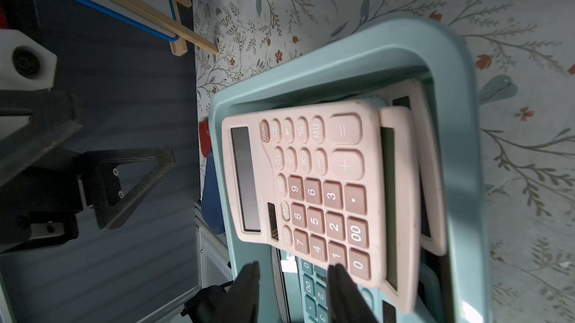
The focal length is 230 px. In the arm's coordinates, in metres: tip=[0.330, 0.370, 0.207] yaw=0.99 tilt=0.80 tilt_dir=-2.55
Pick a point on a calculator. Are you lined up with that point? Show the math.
Calculator: pixel (322, 168)
Going straight down, the gripper lands at: (368, 219)
Gap right in the image ~ -0.034 m
Gap up in the image ~ 0.024 m
Image right, in the arm's axes = (cos(yaw), sin(yaw)) = (cos(0.99), sin(0.99)) = (0.549, 0.836)
Image up, in the arm's axes = (-sin(yaw), cos(yaw)) = (-0.836, 0.549)
Move = gap right * image right + gap up * image up = -0.034 * (0.549, 0.836) + 0.024 * (-0.836, 0.549) = (-0.039, -0.015) m
Target = tip + move = (0.330, 0.370) + (-0.039, -0.015) = (0.291, 0.355) m
Length of the move = sqrt((-0.039)**2 + (-0.015)**2) = 0.042 m
Lined up (within 0.02 m)? 0.042 >= 0.02, so no
